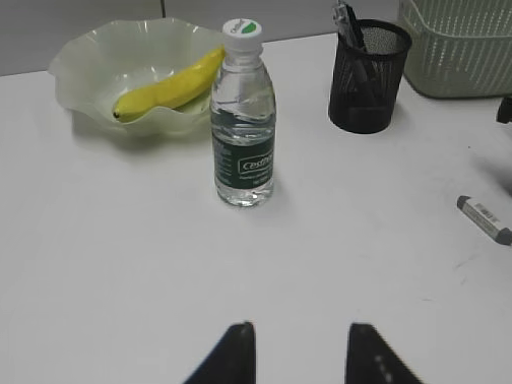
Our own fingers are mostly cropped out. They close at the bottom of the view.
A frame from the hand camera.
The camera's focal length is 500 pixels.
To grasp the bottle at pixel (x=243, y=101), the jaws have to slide left.
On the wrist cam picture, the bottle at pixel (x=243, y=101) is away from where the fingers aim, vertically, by 23 mm up.
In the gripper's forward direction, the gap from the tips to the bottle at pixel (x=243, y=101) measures 324 mm.
